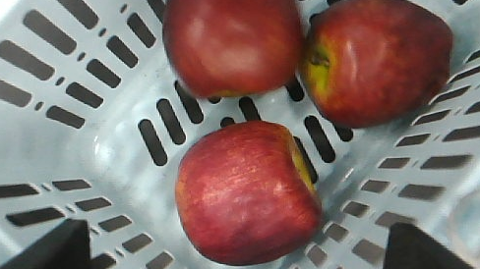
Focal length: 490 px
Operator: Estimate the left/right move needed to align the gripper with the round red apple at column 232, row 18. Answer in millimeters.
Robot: 3 mm left
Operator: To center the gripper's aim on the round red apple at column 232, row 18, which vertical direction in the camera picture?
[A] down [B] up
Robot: [B]
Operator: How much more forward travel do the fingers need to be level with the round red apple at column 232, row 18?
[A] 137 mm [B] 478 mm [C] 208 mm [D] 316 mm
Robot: [A]
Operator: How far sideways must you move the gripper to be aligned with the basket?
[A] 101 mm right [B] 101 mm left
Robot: [B]
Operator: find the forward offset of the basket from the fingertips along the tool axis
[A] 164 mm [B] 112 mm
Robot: [A]
